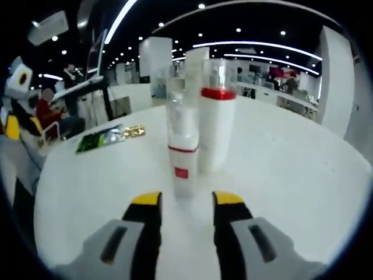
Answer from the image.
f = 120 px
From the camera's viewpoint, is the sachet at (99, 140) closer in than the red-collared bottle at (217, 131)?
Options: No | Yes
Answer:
No
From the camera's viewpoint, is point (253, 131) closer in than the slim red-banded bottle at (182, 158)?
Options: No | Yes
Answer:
No
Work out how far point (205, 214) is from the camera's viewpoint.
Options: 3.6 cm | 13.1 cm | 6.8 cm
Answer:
13.1 cm
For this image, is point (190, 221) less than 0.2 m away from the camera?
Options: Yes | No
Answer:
Yes
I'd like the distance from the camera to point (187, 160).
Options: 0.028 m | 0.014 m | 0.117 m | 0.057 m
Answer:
0.117 m
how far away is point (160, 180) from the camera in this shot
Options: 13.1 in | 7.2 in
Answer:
7.2 in
